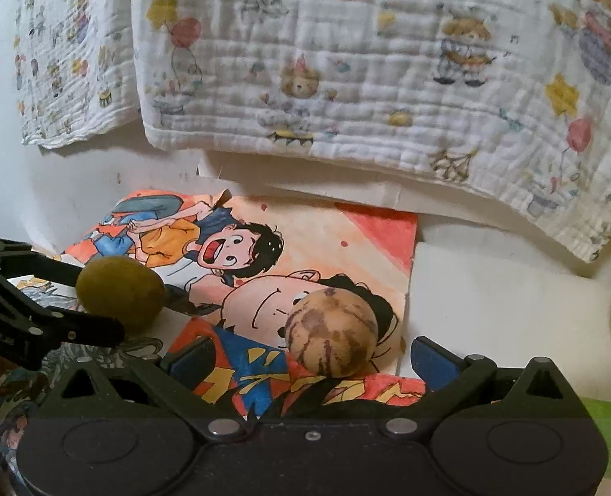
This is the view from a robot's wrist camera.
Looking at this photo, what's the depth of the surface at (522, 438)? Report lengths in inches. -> That's 1.6in.
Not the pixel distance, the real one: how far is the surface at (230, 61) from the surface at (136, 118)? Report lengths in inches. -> Somewhere around 6.3in.
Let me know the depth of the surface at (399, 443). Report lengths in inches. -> Roughly 1.9in.
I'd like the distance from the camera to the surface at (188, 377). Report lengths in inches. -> It's 3.8in away.
